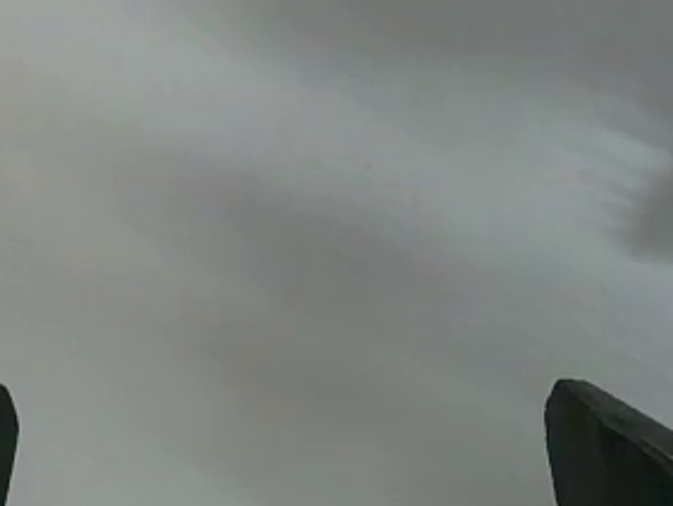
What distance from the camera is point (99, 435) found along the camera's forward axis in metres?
0.27

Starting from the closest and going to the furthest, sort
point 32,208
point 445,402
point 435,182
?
point 435,182, point 445,402, point 32,208

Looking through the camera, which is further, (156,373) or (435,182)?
(156,373)

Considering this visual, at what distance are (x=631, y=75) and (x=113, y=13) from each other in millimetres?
104

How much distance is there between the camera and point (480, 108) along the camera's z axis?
0.543 ft

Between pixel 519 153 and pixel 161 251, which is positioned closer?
pixel 519 153

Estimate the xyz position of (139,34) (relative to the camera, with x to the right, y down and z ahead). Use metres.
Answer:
(-0.041, -0.045, 0.193)

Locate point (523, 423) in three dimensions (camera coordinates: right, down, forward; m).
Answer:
(0.039, 0.036, 0.196)

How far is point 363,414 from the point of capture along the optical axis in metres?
0.22

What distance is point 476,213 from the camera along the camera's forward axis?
17.6 cm

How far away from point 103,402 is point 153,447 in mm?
20

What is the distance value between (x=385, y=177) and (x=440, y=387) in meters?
0.05

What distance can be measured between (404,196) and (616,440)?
75 mm

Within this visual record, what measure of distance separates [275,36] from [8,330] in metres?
0.14

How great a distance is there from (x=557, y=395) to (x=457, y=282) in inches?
1.70

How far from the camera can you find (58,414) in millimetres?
278

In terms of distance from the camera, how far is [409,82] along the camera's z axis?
170mm

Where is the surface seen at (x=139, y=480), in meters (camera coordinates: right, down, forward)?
(-0.059, 0.069, 0.275)

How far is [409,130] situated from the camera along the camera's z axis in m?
0.17

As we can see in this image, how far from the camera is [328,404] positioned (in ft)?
0.72

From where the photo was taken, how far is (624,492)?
0.12 meters

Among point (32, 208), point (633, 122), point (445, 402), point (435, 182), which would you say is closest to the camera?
point (633, 122)
